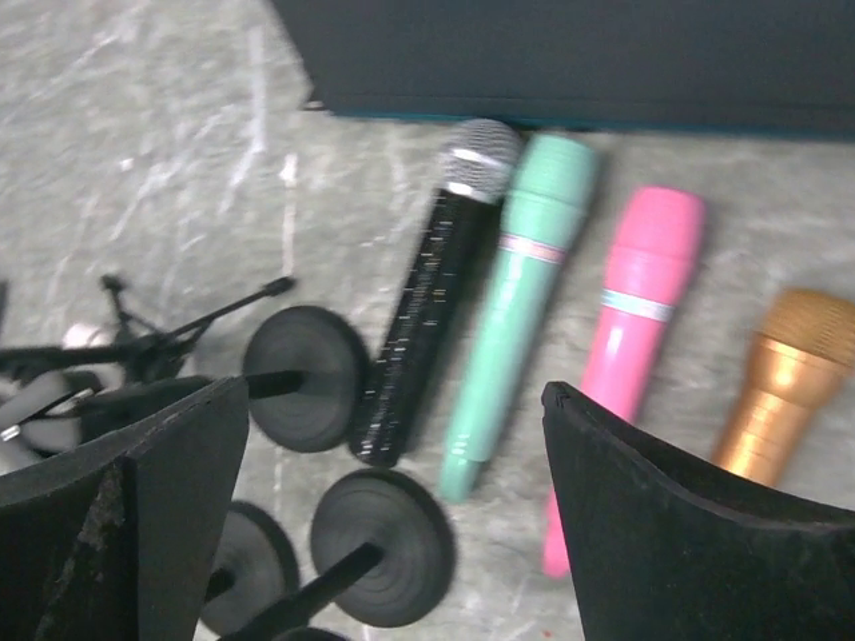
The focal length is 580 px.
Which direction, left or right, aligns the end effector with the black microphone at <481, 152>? From what I can see, right.
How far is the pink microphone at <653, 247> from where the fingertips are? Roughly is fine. Roughly 21 centimetres.
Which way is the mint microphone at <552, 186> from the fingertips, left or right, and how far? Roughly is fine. Maybe 8 centimetres to the right.
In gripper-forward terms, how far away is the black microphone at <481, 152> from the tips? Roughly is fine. The black microphone at <481, 152> is 21 centimetres ahead.
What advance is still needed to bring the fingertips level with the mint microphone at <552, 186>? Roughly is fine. Still 19 centimetres.
